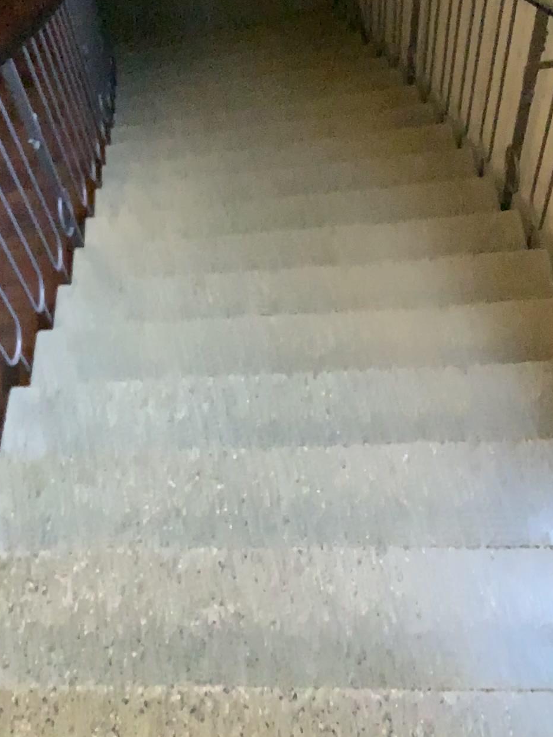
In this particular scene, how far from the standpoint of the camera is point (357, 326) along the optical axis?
281 cm

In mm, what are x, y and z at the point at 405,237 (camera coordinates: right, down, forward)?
(460, -465, 3342)

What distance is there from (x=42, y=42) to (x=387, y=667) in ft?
8.68

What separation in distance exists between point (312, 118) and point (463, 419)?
268cm

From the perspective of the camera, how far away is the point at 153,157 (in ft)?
14.0

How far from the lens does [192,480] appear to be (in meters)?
2.21

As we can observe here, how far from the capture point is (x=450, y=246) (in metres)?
3.24

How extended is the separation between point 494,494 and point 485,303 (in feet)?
2.98

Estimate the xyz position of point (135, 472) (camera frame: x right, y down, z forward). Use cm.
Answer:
(-33, 24, 225)

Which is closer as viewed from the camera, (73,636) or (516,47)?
(73,636)

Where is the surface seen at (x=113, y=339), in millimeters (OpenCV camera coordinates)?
(-485, -87, 2842)

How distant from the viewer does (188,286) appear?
10.3ft

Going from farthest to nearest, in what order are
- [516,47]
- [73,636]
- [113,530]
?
[516,47] → [113,530] → [73,636]

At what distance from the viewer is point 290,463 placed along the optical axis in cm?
224

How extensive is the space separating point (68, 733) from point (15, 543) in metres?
0.54

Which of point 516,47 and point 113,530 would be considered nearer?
point 113,530

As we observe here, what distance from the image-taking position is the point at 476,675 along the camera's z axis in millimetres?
1677

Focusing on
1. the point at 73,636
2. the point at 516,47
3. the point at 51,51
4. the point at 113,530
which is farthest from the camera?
the point at 51,51

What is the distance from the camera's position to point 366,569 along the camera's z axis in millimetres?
1931

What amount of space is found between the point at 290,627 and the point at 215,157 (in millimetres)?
2835

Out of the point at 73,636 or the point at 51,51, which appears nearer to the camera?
the point at 73,636

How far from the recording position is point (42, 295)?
3008 mm

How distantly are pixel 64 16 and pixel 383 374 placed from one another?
219 centimetres
